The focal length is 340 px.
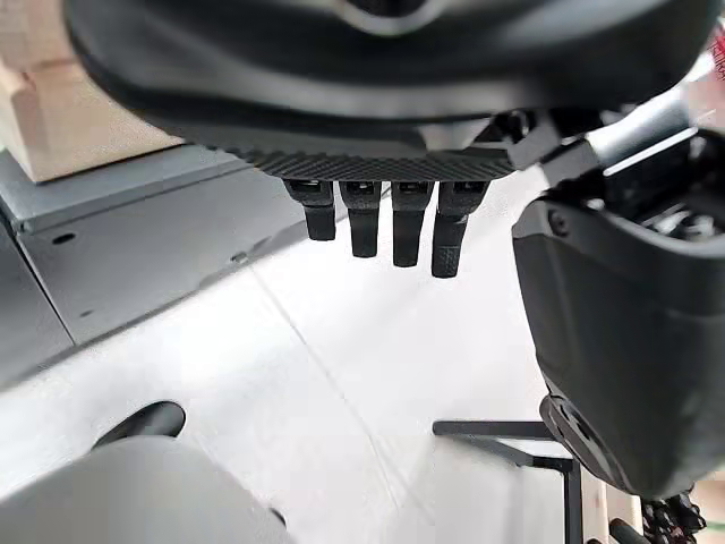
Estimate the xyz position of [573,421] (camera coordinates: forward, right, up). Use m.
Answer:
(0.093, 0.053, -0.038)

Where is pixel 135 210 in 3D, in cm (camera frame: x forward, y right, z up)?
(23.6, -16.8, 5.0)

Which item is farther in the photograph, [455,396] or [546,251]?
[455,396]

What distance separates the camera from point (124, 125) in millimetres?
187

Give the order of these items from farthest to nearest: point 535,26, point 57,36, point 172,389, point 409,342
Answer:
point 409,342
point 172,389
point 57,36
point 535,26

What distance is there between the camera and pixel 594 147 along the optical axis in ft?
0.183

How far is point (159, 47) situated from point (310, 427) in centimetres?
62.9

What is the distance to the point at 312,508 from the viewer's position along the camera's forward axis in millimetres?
556

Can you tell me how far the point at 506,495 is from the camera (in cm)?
80.8

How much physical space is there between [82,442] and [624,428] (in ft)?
1.903

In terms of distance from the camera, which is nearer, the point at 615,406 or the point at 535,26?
the point at 535,26

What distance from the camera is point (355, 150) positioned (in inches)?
2.42

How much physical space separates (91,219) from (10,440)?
0.376m

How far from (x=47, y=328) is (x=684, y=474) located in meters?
0.463

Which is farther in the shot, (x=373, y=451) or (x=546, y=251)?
(x=373, y=451)

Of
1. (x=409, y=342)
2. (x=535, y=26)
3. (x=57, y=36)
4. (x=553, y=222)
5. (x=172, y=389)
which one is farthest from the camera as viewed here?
(x=409, y=342)

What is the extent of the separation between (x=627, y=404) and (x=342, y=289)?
0.664 meters

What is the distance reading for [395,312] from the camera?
2.588 feet

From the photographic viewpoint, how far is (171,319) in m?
0.530

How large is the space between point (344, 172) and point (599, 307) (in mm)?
62

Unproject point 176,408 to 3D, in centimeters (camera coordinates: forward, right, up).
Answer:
(46.8, -27.8, -17.3)

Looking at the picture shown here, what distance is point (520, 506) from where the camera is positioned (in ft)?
2.698

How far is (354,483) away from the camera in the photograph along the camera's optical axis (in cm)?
60.9
